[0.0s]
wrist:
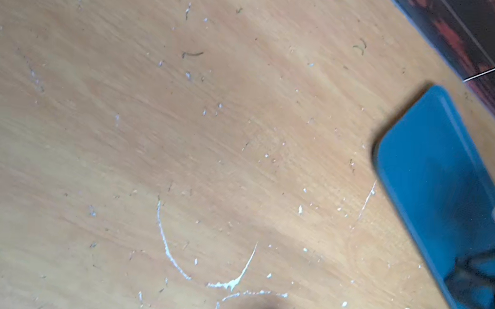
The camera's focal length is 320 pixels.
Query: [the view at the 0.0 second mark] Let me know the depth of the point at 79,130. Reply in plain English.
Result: That's 0.252 meters.
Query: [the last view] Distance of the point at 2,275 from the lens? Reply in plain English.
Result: The depth is 0.213 meters.
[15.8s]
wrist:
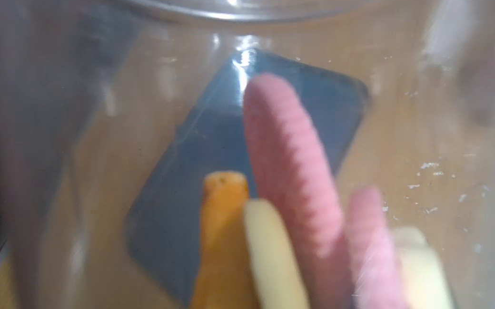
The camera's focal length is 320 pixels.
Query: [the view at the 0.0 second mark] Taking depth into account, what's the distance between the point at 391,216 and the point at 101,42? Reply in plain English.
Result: Roughly 0.358 meters in a straight line.
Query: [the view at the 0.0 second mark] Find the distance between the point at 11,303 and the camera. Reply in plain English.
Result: I'd say 0.212 meters.
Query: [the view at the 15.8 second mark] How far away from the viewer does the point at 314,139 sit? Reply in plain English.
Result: The point at 314,139 sits about 0.078 meters away.
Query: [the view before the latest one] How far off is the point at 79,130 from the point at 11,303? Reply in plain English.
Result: Roughly 0.116 meters in a straight line.
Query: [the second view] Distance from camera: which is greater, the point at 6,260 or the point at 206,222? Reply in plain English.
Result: The point at 6,260 is further.
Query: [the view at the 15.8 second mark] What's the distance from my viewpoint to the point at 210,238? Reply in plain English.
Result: The depth is 0.073 meters.
